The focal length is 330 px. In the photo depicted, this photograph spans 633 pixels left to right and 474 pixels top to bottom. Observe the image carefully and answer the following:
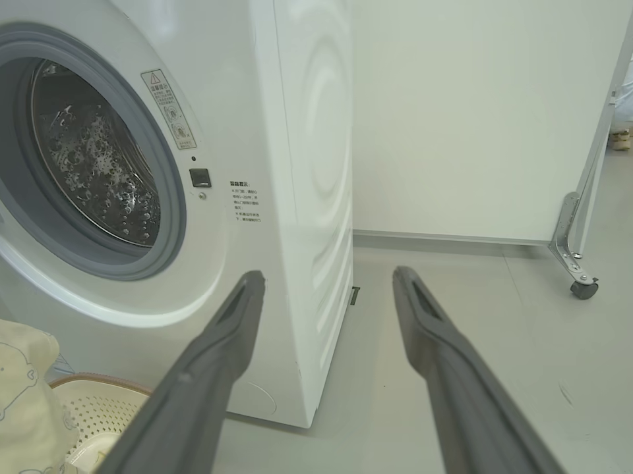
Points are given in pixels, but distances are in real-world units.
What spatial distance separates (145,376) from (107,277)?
0.212m

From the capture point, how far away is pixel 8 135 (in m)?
0.465

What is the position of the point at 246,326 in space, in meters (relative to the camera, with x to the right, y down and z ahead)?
(-0.019, 0.025, 0.093)

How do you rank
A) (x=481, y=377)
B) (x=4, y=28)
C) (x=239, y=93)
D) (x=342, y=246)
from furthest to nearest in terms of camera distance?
(x=342, y=246)
(x=4, y=28)
(x=239, y=93)
(x=481, y=377)

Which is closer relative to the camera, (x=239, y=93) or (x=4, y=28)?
(x=239, y=93)

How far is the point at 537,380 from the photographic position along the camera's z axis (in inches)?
24.85

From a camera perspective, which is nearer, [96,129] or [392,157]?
[96,129]

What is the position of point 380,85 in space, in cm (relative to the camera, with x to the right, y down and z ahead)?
(16.5, -39.0, 83.8)

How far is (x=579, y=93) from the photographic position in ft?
2.479

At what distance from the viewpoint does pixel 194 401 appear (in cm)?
6.9

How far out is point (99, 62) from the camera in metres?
0.341

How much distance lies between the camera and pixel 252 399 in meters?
0.554

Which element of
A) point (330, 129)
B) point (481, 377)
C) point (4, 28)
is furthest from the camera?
point (330, 129)

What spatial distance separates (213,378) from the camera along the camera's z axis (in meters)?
0.076

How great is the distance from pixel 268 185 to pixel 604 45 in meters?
0.888

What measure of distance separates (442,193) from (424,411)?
1.926ft

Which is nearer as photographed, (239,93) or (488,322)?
(239,93)

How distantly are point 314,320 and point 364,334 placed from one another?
0.294m

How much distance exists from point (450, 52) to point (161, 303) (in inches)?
32.48

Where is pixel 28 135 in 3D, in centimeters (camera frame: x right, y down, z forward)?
(-43.1, -15.2, 49.3)

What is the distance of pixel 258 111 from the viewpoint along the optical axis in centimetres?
30.4

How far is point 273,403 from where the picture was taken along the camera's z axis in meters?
0.542

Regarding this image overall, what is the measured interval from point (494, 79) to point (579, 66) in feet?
0.630
